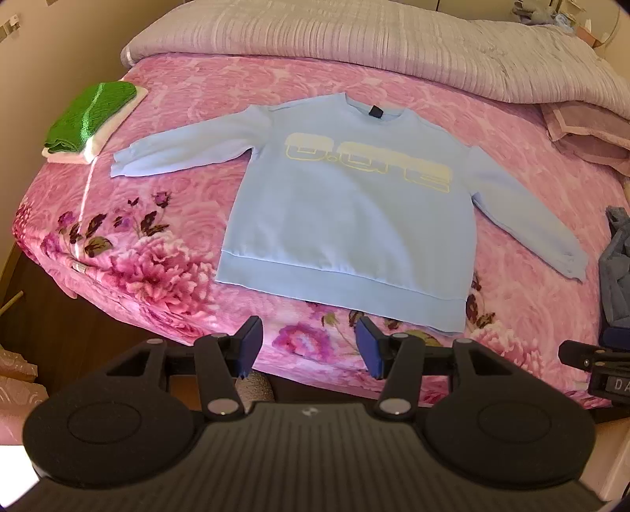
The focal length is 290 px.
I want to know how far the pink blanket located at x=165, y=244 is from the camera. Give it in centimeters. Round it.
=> Somewhere near 50 centimeters.
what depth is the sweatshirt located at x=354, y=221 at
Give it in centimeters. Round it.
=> Its depth is about 52 centimeters.
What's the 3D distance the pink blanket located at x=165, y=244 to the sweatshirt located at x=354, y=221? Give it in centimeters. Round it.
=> Around 35 centimeters.
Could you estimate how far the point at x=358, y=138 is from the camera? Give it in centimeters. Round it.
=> Looks like 62 centimeters.
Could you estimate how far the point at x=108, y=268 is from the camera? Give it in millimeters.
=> About 481 millimeters from the camera.
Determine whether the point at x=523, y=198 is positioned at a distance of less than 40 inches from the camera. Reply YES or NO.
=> YES
